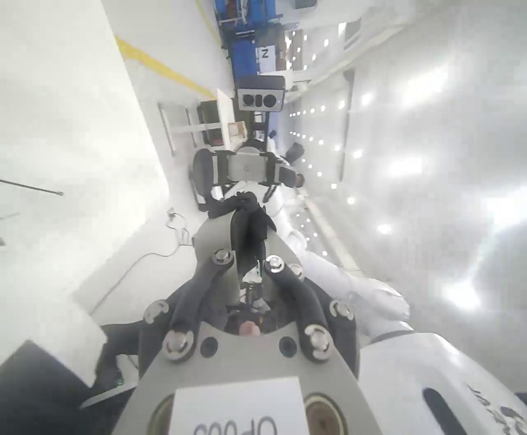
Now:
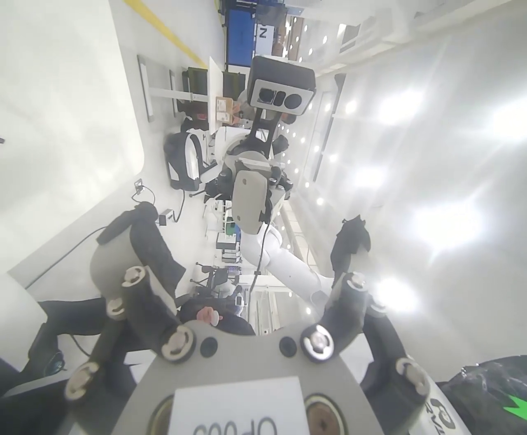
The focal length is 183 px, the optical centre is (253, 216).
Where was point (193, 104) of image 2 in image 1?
[209, 133]
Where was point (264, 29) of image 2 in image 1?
[265, 50]
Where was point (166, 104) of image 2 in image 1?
[186, 138]
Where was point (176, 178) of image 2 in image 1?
[203, 201]
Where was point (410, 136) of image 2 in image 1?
[443, 113]
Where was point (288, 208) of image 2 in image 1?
[318, 214]
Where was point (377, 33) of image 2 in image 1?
[381, 21]
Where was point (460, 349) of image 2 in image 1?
out of view
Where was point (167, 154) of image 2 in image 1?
[192, 182]
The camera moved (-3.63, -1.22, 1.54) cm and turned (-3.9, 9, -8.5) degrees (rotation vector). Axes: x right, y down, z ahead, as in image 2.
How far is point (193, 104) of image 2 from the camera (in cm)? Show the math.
Match in image 1: (209, 133)
Lens distortion: small
Without the rotation = (209, 133) rotated by (3.9, -9, 8.5) degrees = (190, 105)
Parallax in x = 190 − 193 = -3 px, too small to triangulate
Depth by eye ≈ 251.3 cm
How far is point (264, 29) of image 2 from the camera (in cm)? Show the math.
Match in image 1: (265, 50)
Lens distortion: small
Without the rotation = (265, 50) rotated by (3.9, -9, 8.5) degrees = (263, 29)
Parallax in x = 263 − 264 = -1 px, too small to triangulate
Depth by eye ≈ 448.3 cm
